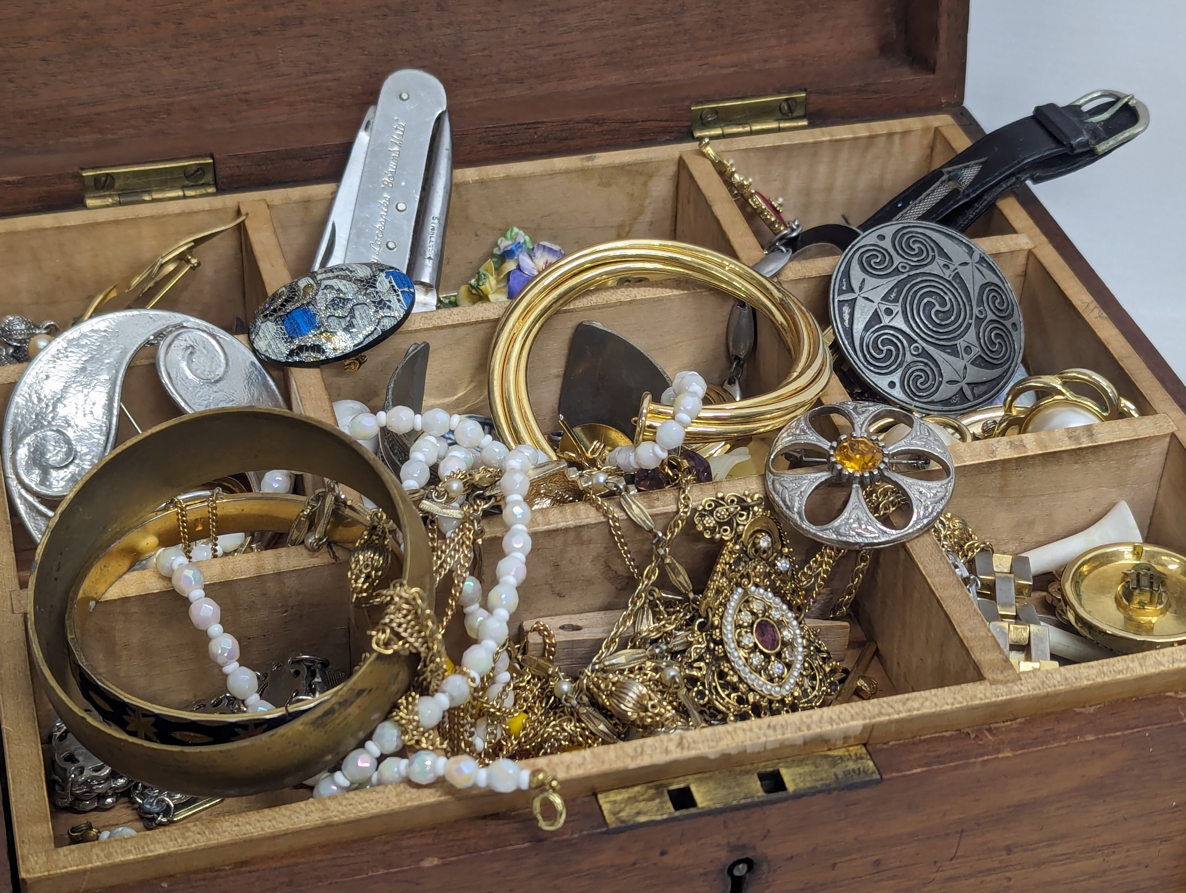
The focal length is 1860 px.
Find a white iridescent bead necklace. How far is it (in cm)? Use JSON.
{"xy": [477, 617], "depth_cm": 36.3}
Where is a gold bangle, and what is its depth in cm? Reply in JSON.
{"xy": [157, 485], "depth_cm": 36.8}
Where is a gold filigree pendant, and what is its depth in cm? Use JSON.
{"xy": [755, 626], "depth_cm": 37.9}
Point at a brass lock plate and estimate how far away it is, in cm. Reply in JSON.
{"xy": [739, 787], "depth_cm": 33.8}
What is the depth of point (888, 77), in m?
0.491
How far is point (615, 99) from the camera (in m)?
0.483
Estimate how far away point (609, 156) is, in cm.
47.8
